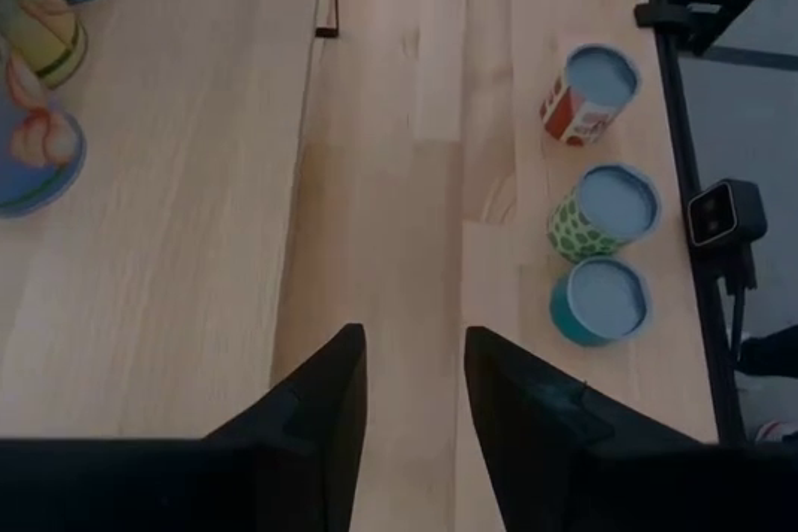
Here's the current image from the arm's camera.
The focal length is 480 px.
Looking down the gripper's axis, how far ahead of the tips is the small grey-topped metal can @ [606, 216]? For the fingertips to be even with the small grey-topped metal can @ [606, 216], the arm must advance 25.1 centimeters.
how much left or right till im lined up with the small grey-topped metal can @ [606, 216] With respect to the gripper tips, the lateral displacement of the small grey-topped metal can @ [606, 216] is 15.7 centimeters right.
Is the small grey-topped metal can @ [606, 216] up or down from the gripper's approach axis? In the gripper's own frame, pointing straight at the small grey-topped metal can @ [606, 216] requires the gripper to move down.
